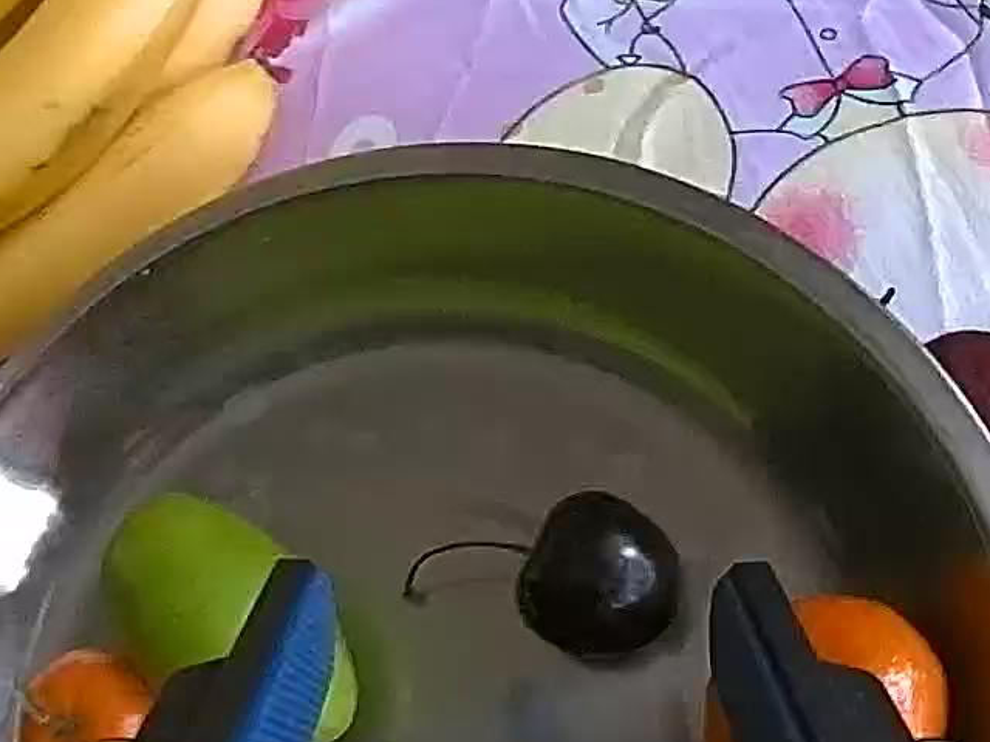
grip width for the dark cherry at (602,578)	27 mm
